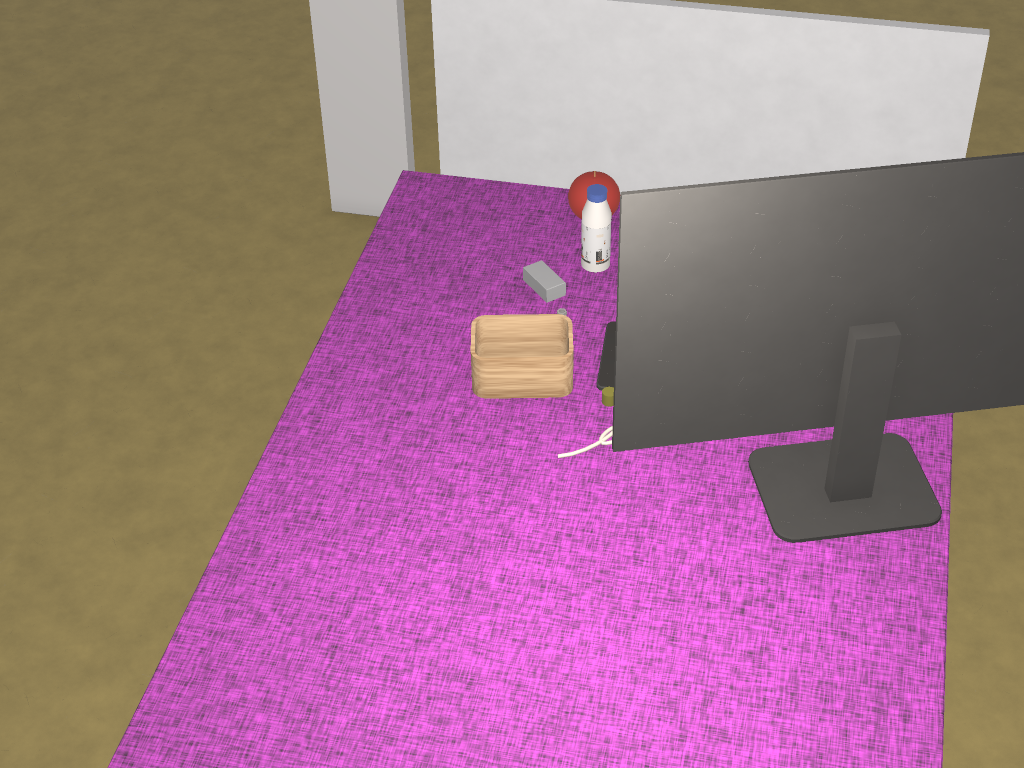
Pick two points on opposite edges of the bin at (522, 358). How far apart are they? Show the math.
Physical span ≈ 12.2 cm
Edge pixels: (522, 314), (522, 397)
Apparent span = 397 − 314 = 83 px
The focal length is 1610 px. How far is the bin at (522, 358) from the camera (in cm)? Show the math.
Distance from the camera = focal length × physical span / apparent span = 1610 × 12.2 / 83 = 236.7 cm
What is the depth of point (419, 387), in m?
2.26
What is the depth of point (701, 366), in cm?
191.4
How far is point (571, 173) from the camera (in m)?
2.92
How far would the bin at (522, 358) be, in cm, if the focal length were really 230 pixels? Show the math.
Distance from the camera = focal length × physical span / apparent span = 230 × 12.2 / 83 = 33.8 cm
